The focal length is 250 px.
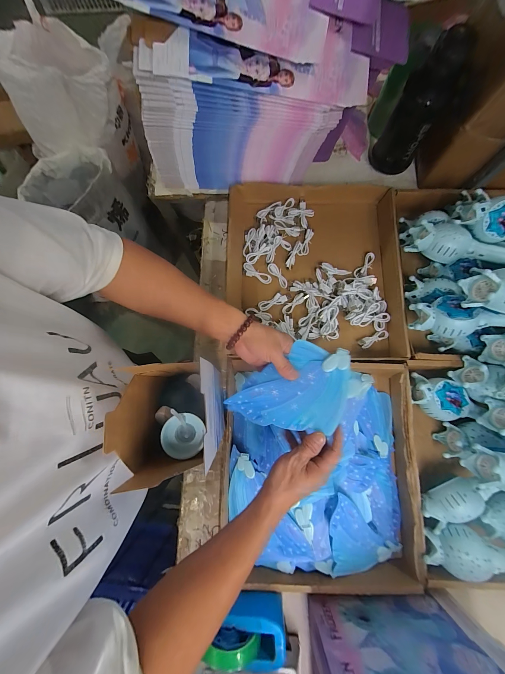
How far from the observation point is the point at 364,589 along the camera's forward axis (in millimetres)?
419

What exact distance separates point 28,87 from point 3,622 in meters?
1.26

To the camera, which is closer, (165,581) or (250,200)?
(165,581)

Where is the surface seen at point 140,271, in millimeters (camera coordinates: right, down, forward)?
(-141, -83, 315)

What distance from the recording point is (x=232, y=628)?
37.6cm

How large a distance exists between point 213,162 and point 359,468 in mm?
668

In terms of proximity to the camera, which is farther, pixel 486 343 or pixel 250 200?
pixel 250 200

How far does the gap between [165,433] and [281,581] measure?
0.37 meters

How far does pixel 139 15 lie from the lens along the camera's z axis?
13.90 inches

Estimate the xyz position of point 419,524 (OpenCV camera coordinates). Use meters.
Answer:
(0.295, 0.330, 0.440)

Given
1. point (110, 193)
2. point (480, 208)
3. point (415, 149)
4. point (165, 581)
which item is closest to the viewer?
point (165, 581)

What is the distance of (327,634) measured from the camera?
1.260 feet

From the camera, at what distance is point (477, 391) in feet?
1.50

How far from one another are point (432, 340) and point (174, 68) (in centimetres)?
67.2

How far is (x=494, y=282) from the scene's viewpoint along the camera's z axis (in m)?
0.39

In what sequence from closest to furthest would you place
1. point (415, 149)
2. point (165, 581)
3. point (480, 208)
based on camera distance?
point (165, 581) < point (480, 208) < point (415, 149)

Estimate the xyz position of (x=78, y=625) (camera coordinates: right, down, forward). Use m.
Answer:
(-0.146, 0.242, 0.209)

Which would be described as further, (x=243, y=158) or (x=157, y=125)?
(x=243, y=158)

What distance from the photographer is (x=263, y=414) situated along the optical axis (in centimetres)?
36.1

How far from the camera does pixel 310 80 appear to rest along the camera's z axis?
0.40 metres

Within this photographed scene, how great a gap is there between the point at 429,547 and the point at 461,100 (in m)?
0.82

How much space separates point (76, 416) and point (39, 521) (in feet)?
0.25

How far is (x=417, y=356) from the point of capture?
0.50 m
